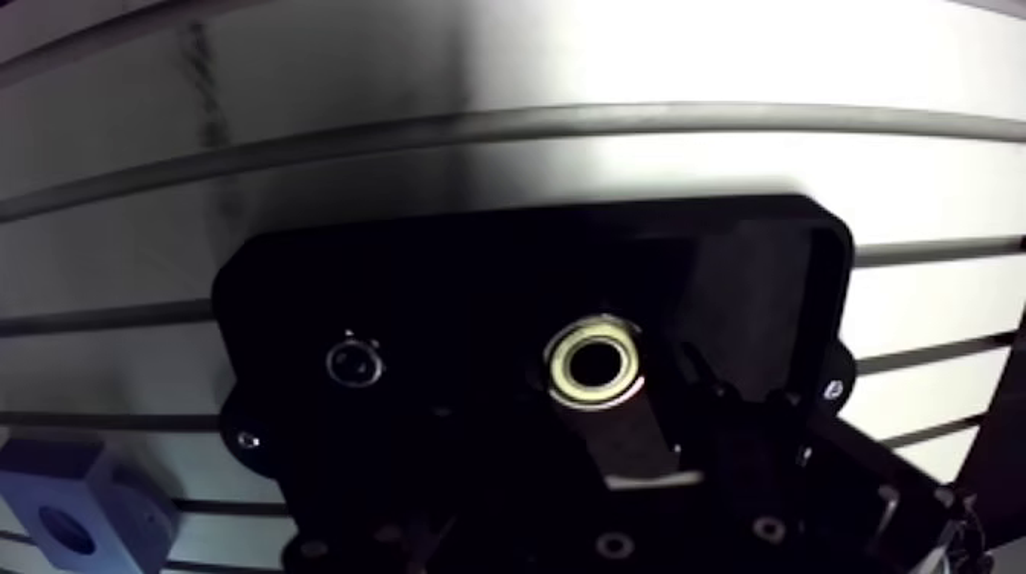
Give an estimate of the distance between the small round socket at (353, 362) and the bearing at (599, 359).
8 centimetres.
